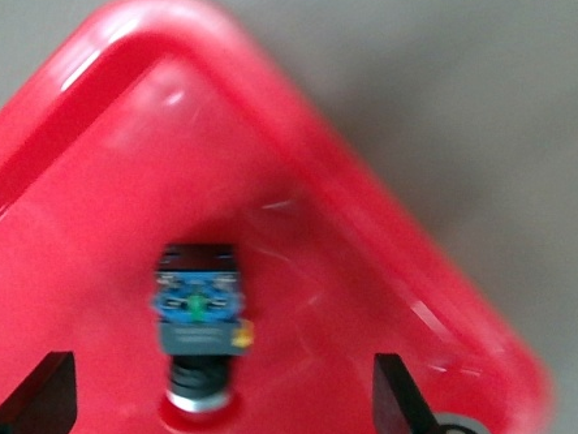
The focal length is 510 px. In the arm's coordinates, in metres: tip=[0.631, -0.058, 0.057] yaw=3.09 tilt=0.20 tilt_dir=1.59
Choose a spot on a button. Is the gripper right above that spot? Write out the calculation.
Button: at (198, 322)
Where the gripper would land: (230, 303)
Offset right in the picture ~ -0.013 m
Offset up in the picture ~ -0.008 m
Picture right, in the arm's axes = (cos(yaw), sin(yaw)) = (cos(3.09), sin(3.09)) = (-0.999, 0.052)
Picture up, in the arm's axes = (-sin(yaw), cos(yaw)) = (-0.052, -0.999)
Move = offset right * picture right + offset up * picture up = -0.013 * (-0.999, 0.052) + (-0.008) * (-0.052, -0.999) = (0.013, 0.007) m
Goal = tip + move = (0.631, -0.058) + (0.013, 0.007) = (0.644, -0.051) m
Distance to move = sqrt(0.013**2 + 0.007**2) = 0.015 m
Lined up (within 0.02 m)? 0.015 < 0.02, so yes
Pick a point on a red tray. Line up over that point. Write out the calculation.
Red tray: at (34, 287)
Where the gripper would land: (230, 303)
Offset right in the picture ~ -0.089 m
Offset up in the picture ~ -0.006 m (measured in the arm's xy plane; from this camera angle, the point appears above the landing spot)
Picture right, in the arm's axes = (cos(yaw), sin(yaw)) = (cos(3.09), sin(3.09)) = (-0.999, 0.052)
Picture up, in the arm's axes = (-sin(yaw), cos(yaw)) = (-0.052, -0.999)
Move = offset right * picture right + offset up * picture up = -0.089 * (-0.999, 0.052) + (-0.006) * (-0.052, -0.999) = (0.089, 0.001) m
Goal = tip + move = (0.631, -0.058) + (0.089, 0.001) = (0.720, -0.057) m
Distance to move = sqrt(0.089**2 + 0.001**2) = 0.089 m
Lined up before the move (within 0.02 m)? 0.089 >= 0.02, so no
